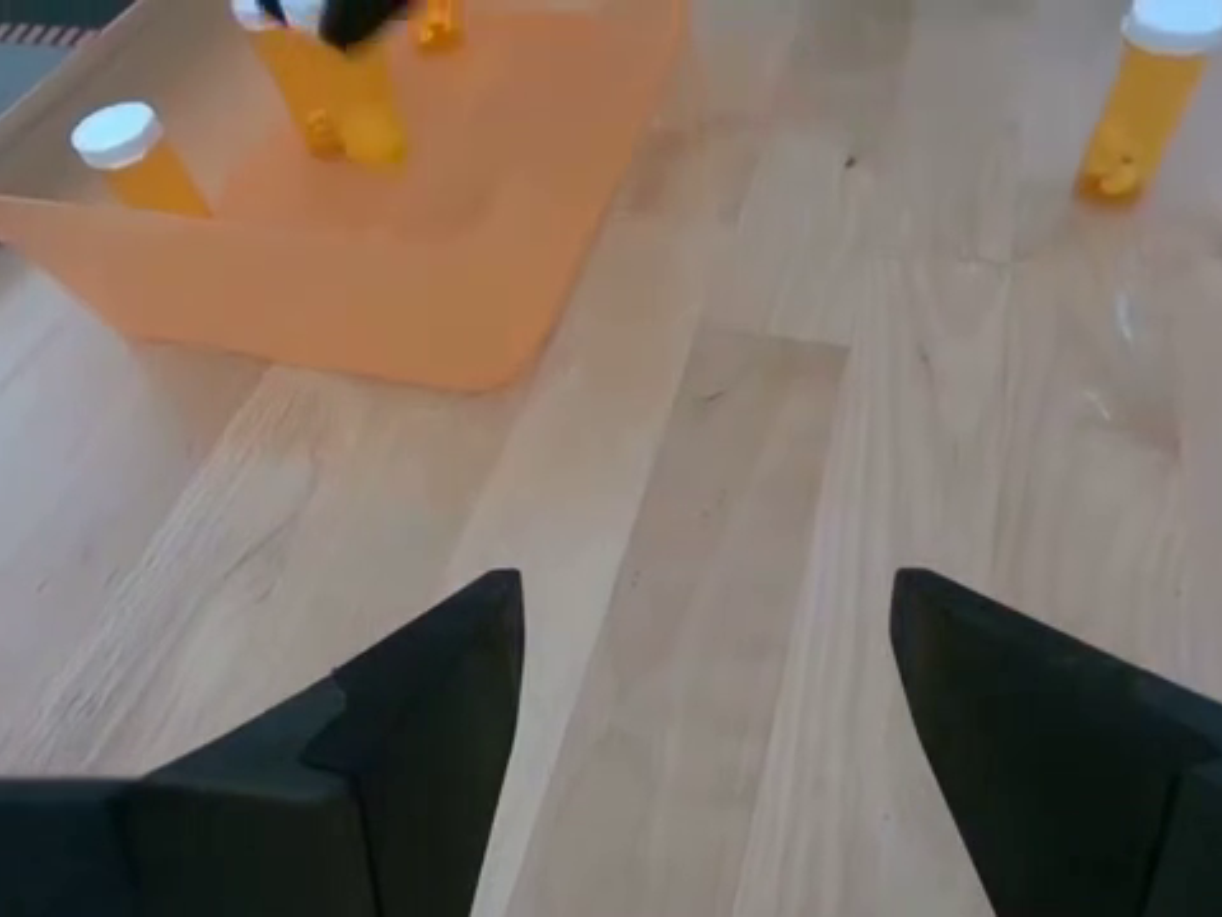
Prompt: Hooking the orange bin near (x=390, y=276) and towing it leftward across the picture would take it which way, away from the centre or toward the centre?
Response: Away from the centre

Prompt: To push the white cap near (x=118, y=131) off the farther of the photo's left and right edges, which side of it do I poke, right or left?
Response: Left

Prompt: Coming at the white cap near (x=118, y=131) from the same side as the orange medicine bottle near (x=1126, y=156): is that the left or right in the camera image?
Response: Right

